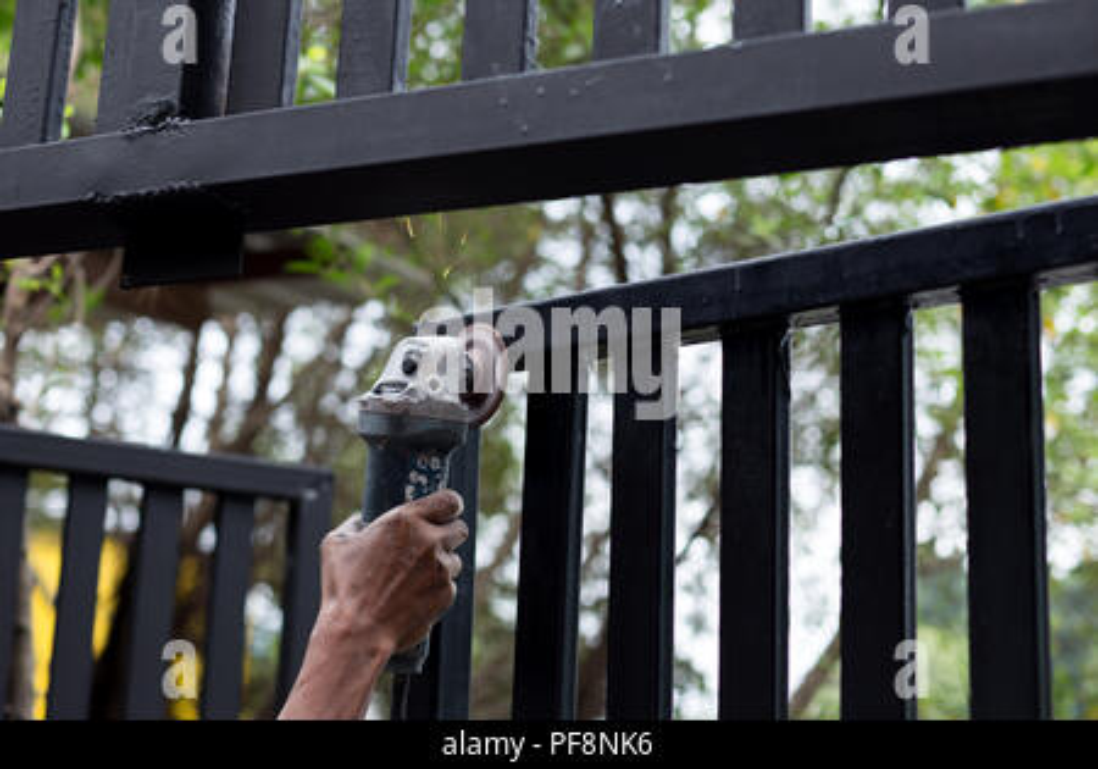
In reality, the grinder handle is 0.07 metres wide.
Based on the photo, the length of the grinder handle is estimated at 0.18 metres.
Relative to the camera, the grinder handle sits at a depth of 1.66 metres.
